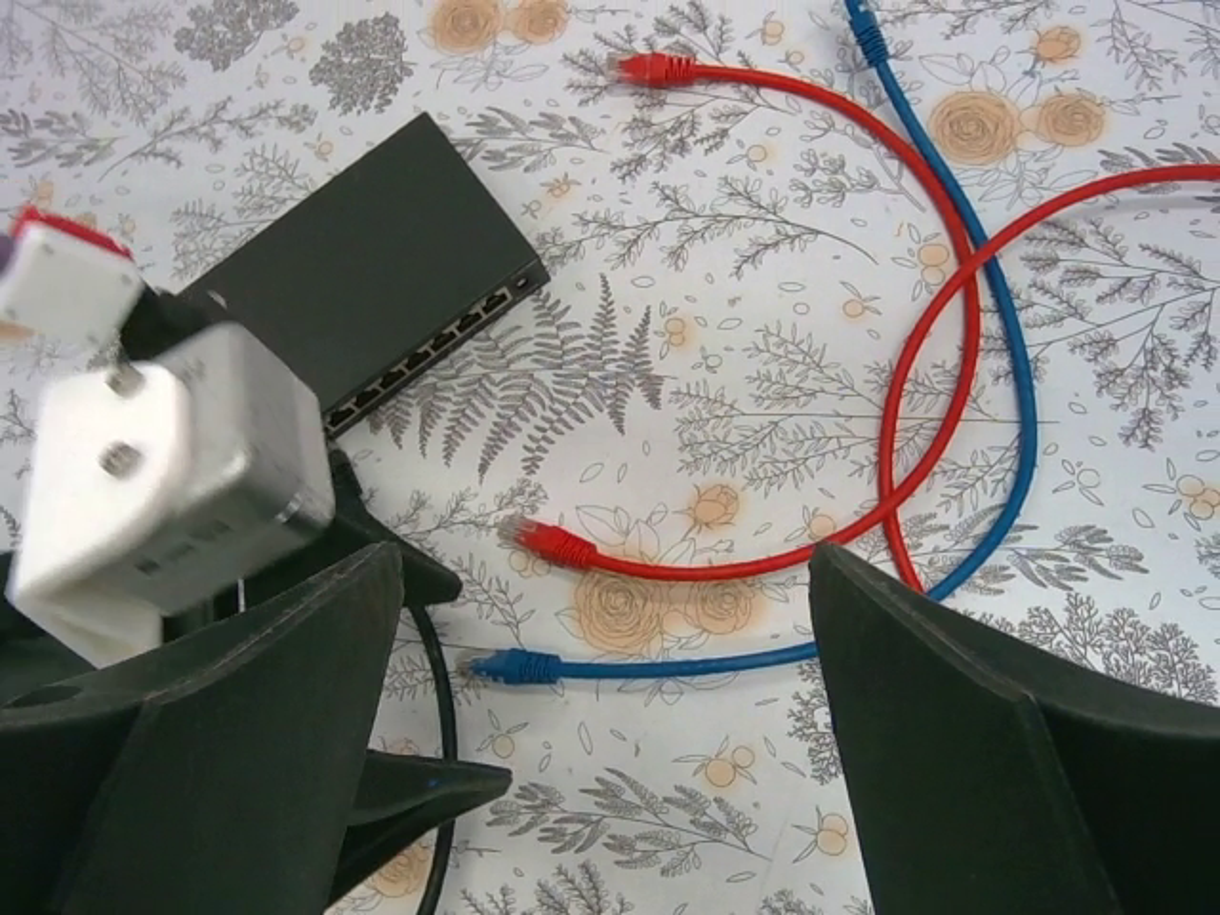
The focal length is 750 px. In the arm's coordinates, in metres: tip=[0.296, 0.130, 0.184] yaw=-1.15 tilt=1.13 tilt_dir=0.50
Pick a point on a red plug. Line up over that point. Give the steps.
Red plug: at (658, 71)
Where the gripper would land: (679, 613)
Gap right in the image ≈ -0.002 m
Gap up in the image ≈ 0.253 m
Image right, in the arm's axes = (cos(yaw), sin(yaw)) = (cos(-1.15), sin(-1.15)) = (0.408, -0.913)
Image up, in the arm's axes = (-sin(yaw), cos(yaw)) = (0.913, 0.408)
Move = gap right × image right + gap up × image up = -0.002 × (0.408, -0.913) + 0.253 × (0.913, 0.408) = (0.230, 0.105) m
Goal = tip + move = (0.296, 0.130) + (0.230, 0.105) = (0.526, 0.235) m
Length of the move = √(0.230² + 0.105²) = 0.253 m
Lined up before the move (within 0.02 m)? 0.253 ≥ 0.02, so no
